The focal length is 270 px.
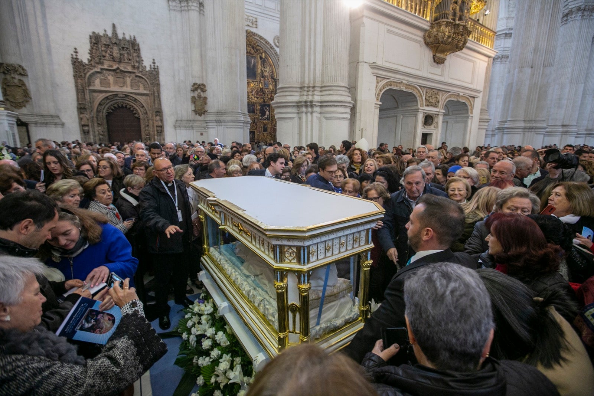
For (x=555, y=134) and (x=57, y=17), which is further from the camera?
(x=555, y=134)

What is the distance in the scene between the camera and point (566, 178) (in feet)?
11.3

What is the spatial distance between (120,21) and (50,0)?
8.14 feet

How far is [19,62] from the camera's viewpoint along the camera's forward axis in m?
10.8

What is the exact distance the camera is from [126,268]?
2012mm

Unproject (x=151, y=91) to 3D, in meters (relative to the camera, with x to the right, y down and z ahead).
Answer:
(-7.53, -5.51, 13.97)

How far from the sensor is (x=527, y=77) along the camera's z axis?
13867 mm

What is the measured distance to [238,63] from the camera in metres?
12.0

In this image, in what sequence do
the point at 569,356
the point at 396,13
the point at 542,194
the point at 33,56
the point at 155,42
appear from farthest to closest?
1. the point at 155,42
2. the point at 33,56
3. the point at 396,13
4. the point at 542,194
5. the point at 569,356

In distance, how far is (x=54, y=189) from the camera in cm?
231

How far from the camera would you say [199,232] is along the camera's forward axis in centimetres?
357

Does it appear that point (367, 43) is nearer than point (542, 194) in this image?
No

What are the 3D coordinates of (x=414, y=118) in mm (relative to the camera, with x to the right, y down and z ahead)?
(4712, -3211, 10867)

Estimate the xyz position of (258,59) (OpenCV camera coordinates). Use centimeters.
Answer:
(-245, -893, 1742)

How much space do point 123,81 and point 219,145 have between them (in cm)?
839

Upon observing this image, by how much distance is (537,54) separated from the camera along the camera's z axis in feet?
44.3

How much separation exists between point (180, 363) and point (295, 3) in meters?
8.56

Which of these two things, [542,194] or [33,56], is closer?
[542,194]

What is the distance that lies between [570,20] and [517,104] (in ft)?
21.9

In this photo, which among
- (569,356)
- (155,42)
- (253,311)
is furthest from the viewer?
(155,42)

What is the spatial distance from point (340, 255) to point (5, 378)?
1485 millimetres

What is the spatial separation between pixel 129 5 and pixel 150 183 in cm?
1493

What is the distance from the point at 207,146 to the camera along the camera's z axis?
1070 centimetres
